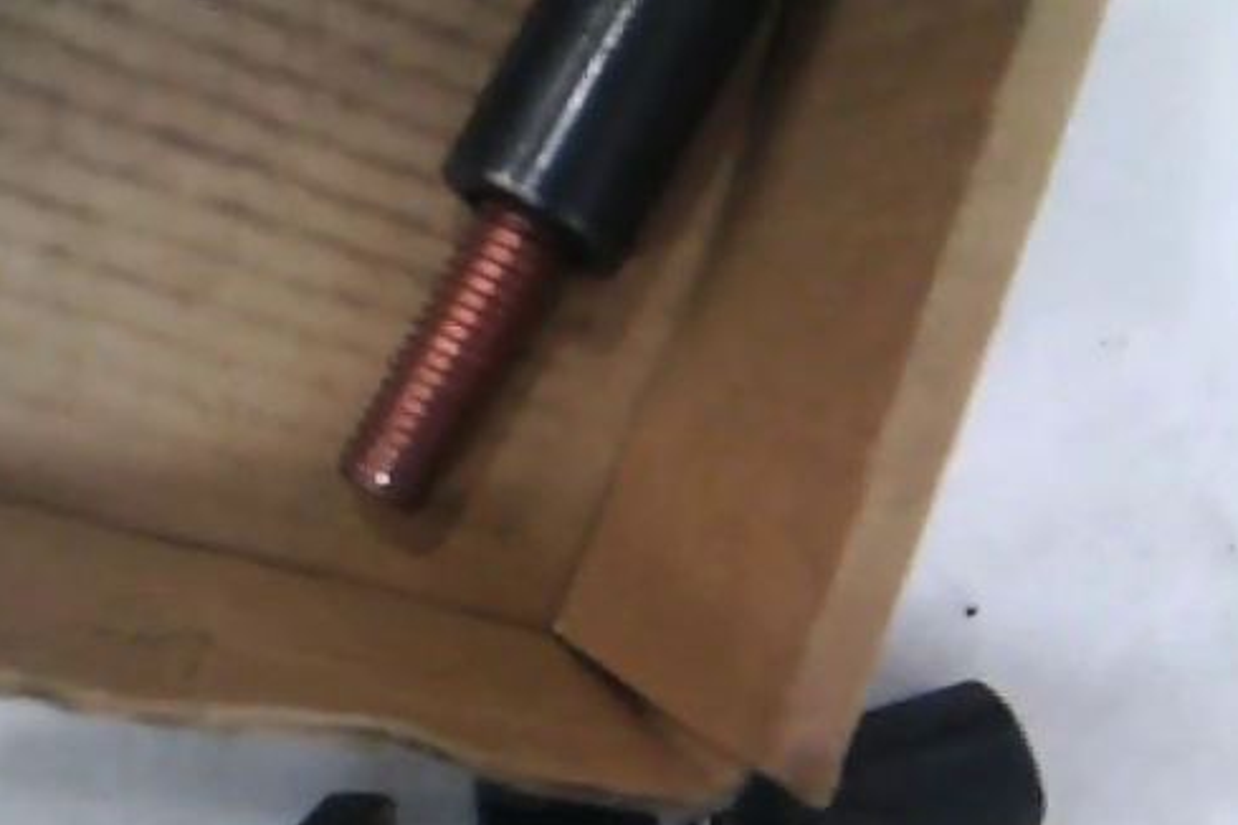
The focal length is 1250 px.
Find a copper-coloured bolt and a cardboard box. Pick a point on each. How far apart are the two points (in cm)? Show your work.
Copper-coloured bolt: pixel (494, 289), depth: about 10.7 cm
Cardboard box: pixel (107, 264), depth: about 10.9 cm
Offset in the image plane: about 3.4 cm
Depth offset = 10.9 - 10.7 = 0.2 cm
Straight-line distance = sqrt(offset in the image plane^2 + depth offset^2) = sqrt(3.4^2 + 0.2^2) = 3.4 cm
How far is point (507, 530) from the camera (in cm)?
12.2
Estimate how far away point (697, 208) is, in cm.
12.0
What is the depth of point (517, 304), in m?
0.11
